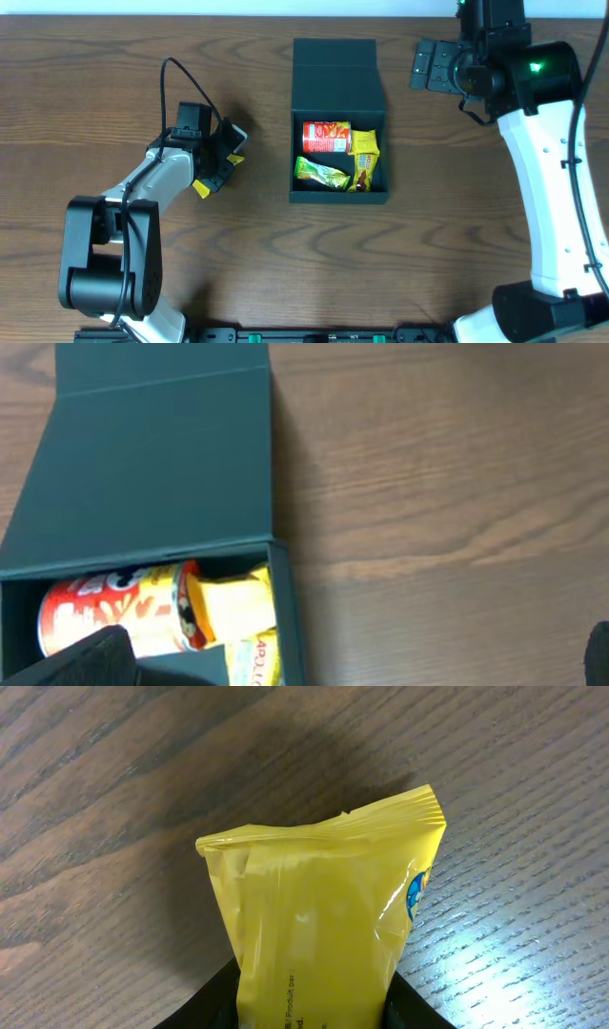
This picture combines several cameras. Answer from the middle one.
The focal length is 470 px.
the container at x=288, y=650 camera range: 35.1 cm
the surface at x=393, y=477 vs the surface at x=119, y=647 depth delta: 31.0 cm
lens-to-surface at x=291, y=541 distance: 41.2 cm
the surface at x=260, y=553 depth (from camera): 40.6 cm
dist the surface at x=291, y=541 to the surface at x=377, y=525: 7.6 cm
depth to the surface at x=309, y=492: 41.5 cm
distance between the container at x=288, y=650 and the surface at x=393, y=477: 16.9 cm
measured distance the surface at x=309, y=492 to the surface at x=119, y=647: 32.4 cm
